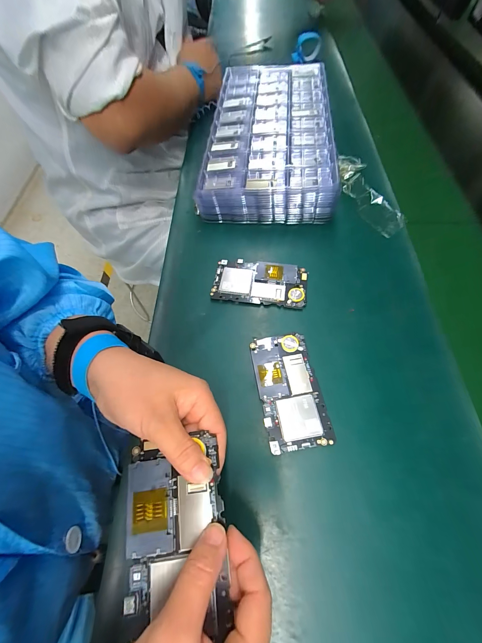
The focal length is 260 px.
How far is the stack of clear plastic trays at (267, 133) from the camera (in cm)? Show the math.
Edge pixels: (267, 66), (267, 224)
Real size ≈ 28.3 cm
Size in the image = 224 - 66 = 158 px
Depth = focal length · real size / size in the image = 260 · 28.3 / 158 = 46.6 cm
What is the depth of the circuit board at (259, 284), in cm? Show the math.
Edge pixels: (214, 278), (306, 288)
Real size ≈ 12.7 cm
Size in the image = √((306 - 214)² + (288 - 278)²) = 93 px
Depth = focal length · real size / size in the image = 260 · 12.7 / 93 = 35.5 cm
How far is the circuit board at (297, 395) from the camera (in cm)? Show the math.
Edge pixels: (282, 335), (304, 449)
Real size ≈ 12.8 cm
Size in the image = √((304 - 282)² + (449 - 335)²) = 116 px
Depth = focal length · real size / size in the image = 260 · 12.8 / 116 = 28.7 cm
